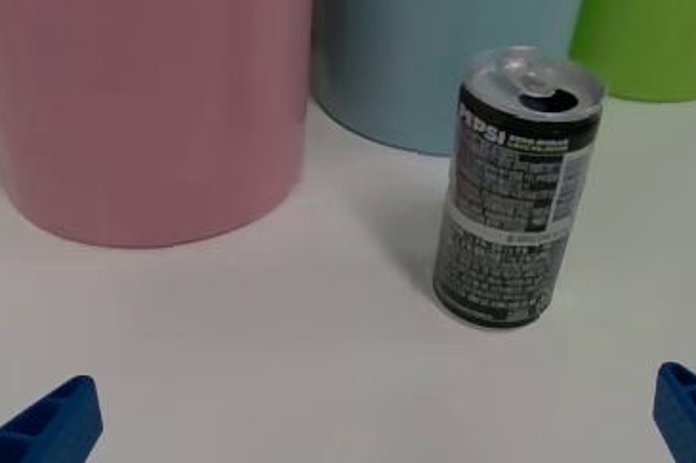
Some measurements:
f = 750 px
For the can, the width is 0.05m.
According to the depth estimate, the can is 0.26m from the camera.
